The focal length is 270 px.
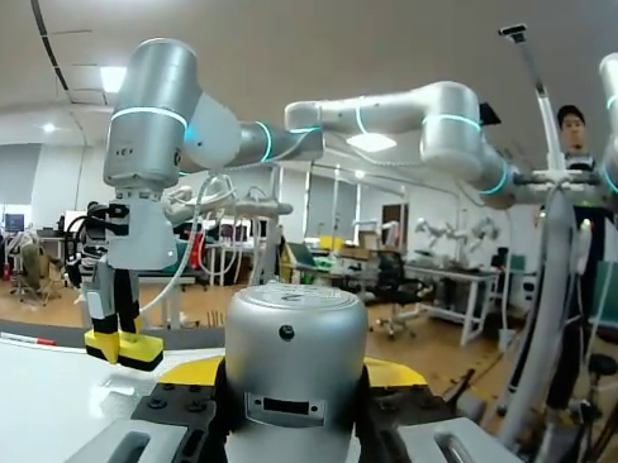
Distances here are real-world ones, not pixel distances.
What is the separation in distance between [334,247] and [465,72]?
11.619 ft

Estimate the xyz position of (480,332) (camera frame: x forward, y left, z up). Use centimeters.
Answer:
(263.6, -212.8, -119.5)

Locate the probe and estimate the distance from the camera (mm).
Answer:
[294, 364], 70 mm

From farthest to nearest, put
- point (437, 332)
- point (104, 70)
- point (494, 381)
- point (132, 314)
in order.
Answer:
1. point (437, 332)
2. point (104, 70)
3. point (494, 381)
4. point (132, 314)

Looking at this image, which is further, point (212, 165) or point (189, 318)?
point (189, 318)

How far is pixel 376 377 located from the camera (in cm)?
8.2

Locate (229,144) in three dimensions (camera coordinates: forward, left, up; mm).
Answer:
(364, 113, 127)

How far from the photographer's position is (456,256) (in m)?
3.007

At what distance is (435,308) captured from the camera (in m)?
3.248

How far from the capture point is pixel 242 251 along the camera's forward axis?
13.837 ft

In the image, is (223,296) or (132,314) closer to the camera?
(132,314)

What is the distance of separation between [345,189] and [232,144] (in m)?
4.891

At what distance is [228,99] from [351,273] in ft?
8.446

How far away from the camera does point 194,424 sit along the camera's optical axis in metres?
0.054

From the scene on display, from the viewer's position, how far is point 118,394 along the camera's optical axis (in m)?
0.227

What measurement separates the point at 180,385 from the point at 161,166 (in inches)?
9.51

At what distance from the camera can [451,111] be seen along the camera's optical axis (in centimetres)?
41.6

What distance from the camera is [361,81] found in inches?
96.74
